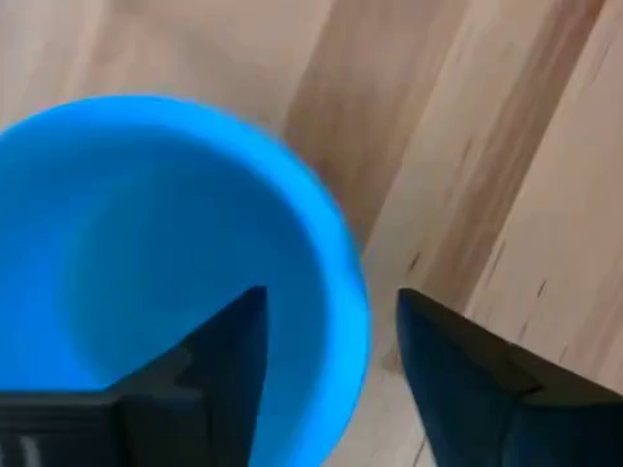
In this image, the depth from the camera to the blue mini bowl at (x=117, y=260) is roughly 15.2 centimetres.
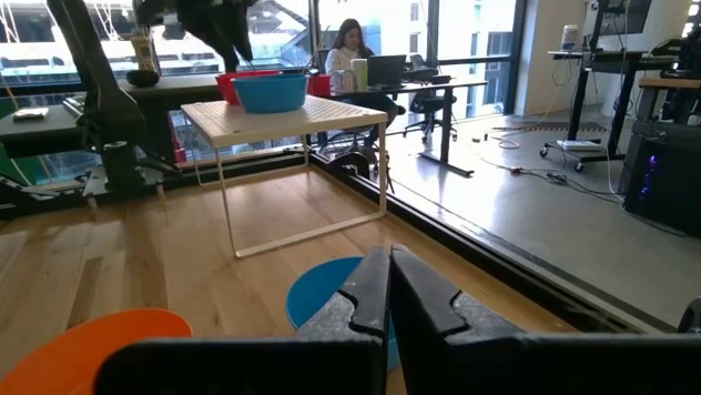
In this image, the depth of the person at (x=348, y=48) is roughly 316.1 centimetres.
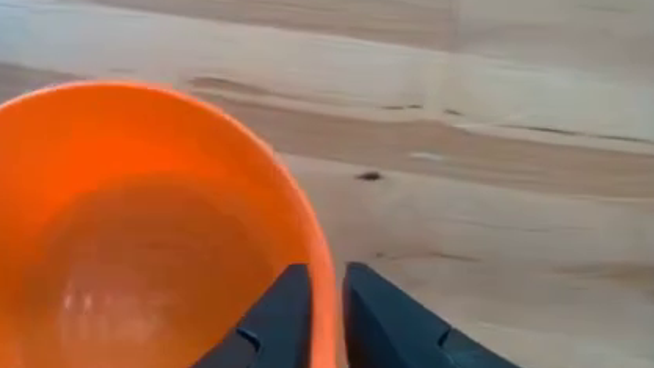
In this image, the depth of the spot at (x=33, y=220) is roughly 13.5 centimetres.
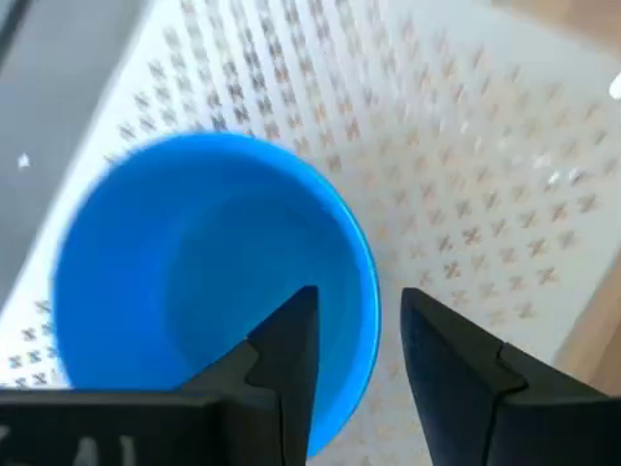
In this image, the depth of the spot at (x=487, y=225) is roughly 31.2 centimetres.
